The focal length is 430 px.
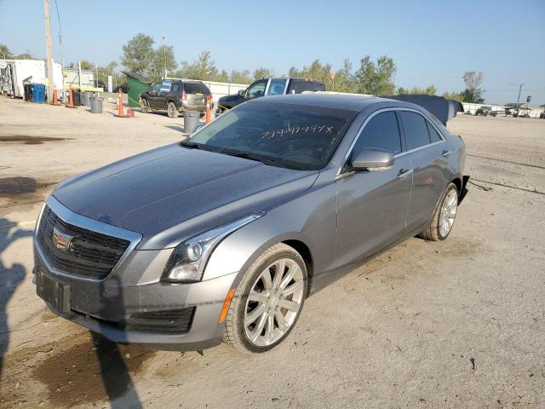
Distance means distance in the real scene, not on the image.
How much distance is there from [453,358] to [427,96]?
7130mm

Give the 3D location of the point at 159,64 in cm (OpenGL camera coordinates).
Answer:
(-1932, 2398, -7281)

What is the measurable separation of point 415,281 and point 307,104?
200 centimetres

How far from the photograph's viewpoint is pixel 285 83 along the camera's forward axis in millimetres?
15594

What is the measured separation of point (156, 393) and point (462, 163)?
4.51m

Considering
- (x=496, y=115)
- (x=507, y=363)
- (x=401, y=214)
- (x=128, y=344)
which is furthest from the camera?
(x=496, y=115)

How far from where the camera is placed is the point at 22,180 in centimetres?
707

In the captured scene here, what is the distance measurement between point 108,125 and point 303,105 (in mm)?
13974

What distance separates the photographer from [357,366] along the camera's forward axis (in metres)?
2.80

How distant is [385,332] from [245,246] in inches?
56.6

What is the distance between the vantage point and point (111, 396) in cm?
241

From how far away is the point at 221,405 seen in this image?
2408 millimetres

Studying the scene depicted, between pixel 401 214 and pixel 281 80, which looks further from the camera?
pixel 281 80

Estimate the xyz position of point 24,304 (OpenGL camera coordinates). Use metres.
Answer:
(-1.92, -0.77, -3.29)

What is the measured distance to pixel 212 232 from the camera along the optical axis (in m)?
2.44

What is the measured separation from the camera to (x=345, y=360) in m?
2.86

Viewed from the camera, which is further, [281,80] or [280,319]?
[281,80]

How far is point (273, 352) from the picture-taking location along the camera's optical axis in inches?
115

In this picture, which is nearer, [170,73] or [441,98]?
[441,98]

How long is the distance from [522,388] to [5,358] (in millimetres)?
3250

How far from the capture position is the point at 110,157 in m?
9.35

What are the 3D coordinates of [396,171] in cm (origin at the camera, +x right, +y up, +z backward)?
(112, 30, -386)

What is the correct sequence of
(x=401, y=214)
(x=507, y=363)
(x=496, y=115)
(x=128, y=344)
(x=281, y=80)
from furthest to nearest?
(x=496, y=115) → (x=281, y=80) → (x=401, y=214) → (x=507, y=363) → (x=128, y=344)
